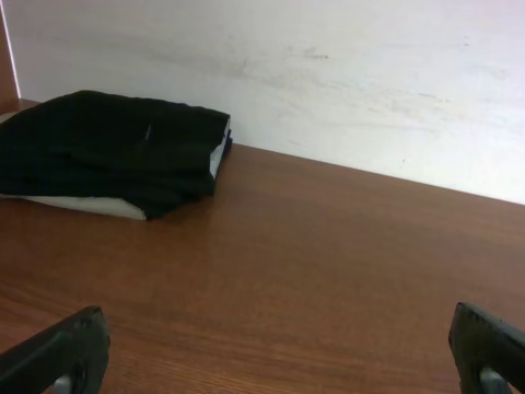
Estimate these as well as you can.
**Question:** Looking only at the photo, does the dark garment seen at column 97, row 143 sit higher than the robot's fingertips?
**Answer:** yep

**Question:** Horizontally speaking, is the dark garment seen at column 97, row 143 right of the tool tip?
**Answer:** nope

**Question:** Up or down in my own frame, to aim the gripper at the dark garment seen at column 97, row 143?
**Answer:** down

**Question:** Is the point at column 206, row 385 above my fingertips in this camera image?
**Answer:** nope

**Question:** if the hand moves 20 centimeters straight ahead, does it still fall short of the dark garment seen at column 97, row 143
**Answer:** yep

